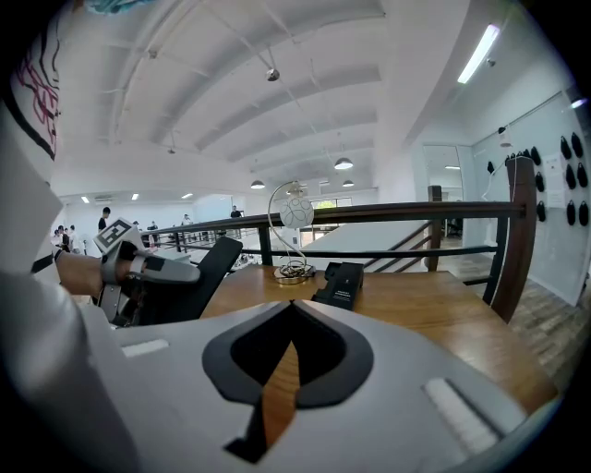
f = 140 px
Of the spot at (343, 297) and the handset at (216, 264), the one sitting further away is the spot at (343, 297).
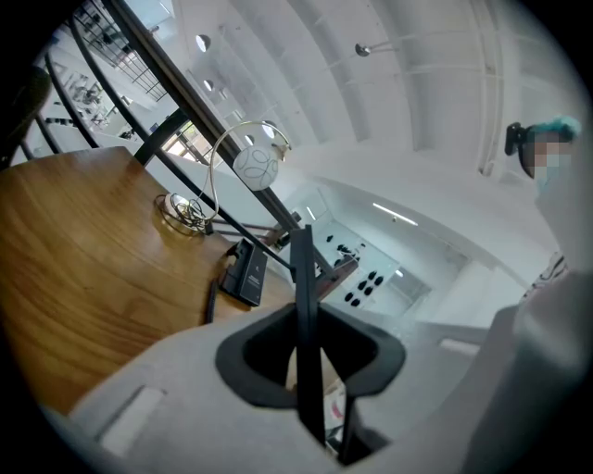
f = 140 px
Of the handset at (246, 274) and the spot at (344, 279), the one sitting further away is the spot at (344, 279).
